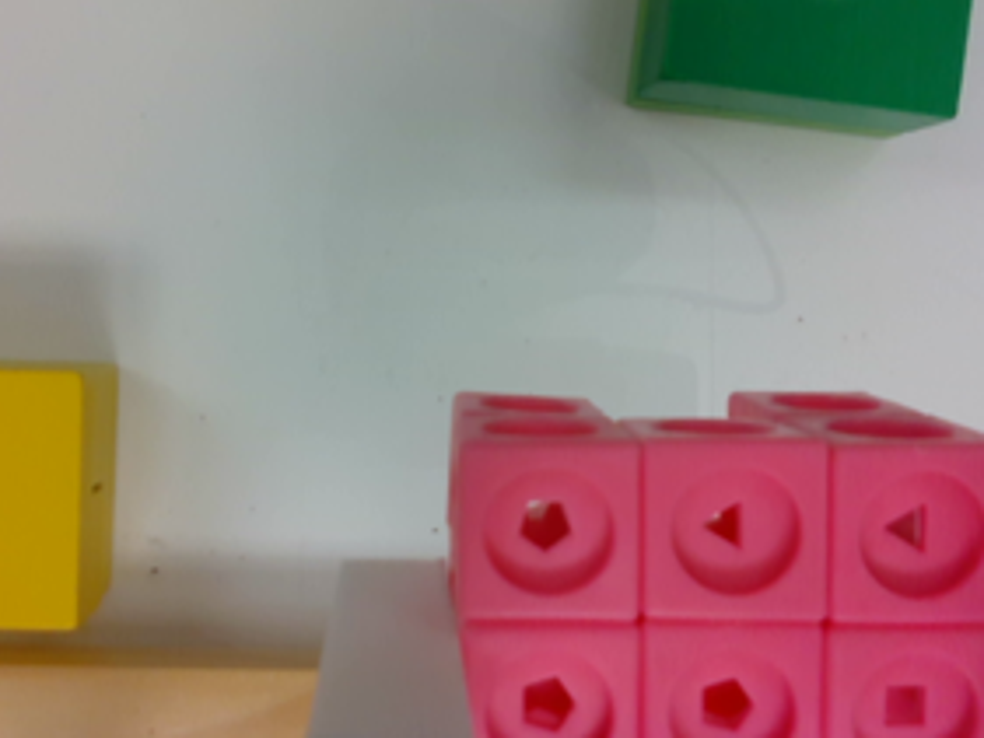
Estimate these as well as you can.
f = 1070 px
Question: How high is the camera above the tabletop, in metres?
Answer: 0.231 meters

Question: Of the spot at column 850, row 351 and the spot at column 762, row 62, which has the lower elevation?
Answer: the spot at column 850, row 351

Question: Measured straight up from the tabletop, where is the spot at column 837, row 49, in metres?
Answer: 0.028 meters

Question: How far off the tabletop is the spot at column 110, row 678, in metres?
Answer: 0.020 meters

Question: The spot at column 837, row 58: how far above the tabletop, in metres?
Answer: 0.028 meters

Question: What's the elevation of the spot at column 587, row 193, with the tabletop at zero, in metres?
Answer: 0.000 meters

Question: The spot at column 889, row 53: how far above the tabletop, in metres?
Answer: 0.028 meters

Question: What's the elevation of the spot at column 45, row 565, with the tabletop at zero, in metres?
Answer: 0.028 meters

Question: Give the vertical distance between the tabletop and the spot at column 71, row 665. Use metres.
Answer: 0.018 meters

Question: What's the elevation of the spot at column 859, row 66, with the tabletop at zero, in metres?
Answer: 0.028 meters

